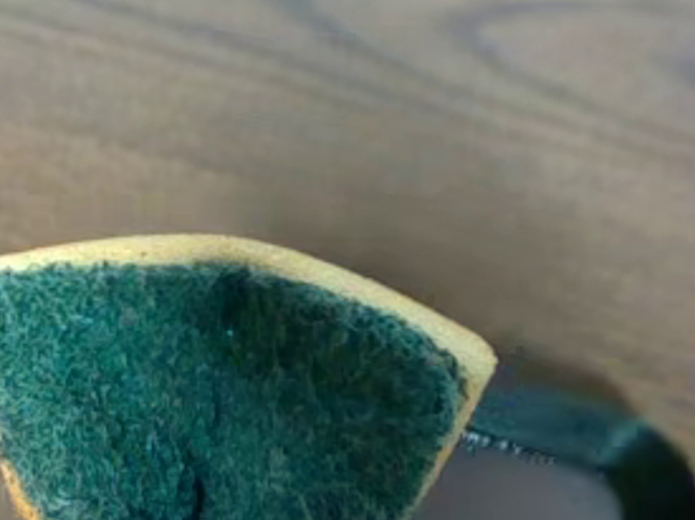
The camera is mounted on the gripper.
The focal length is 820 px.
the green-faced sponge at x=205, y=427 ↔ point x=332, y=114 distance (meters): 0.305
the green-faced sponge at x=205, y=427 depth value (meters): 0.079
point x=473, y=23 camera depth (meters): 0.407
